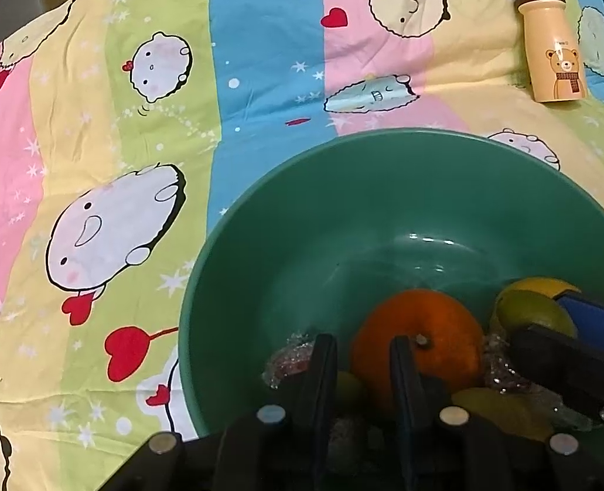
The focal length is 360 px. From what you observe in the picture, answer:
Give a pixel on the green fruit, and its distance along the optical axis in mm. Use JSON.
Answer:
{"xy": [533, 310], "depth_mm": 96}

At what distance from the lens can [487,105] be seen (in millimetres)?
328

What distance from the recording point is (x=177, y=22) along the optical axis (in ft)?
1.038

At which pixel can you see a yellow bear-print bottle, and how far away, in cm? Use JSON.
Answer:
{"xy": [552, 44], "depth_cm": 27.6}

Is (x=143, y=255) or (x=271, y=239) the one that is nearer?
(x=271, y=239)

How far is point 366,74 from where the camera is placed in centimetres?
35.7

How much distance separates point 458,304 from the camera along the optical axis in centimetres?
15.1

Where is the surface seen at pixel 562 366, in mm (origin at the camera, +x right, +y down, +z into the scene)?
(71, 34, 76)

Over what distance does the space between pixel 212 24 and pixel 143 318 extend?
29.4 centimetres

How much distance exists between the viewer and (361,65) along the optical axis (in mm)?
350

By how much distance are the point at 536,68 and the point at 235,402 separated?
1.383 ft

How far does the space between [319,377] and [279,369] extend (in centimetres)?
7.8

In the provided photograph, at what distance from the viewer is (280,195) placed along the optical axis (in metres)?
0.181

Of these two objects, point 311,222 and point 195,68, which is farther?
point 195,68

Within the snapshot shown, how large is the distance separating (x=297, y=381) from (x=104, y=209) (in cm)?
31.2

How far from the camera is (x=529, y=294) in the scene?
0.101 m

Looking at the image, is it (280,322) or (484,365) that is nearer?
(484,365)

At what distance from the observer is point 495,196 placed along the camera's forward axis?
0.600 feet

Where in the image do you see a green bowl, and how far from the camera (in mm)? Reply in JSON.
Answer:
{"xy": [343, 201], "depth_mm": 200}

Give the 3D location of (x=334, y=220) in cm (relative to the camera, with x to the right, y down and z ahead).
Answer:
(1.8, -1.5, 20.5)
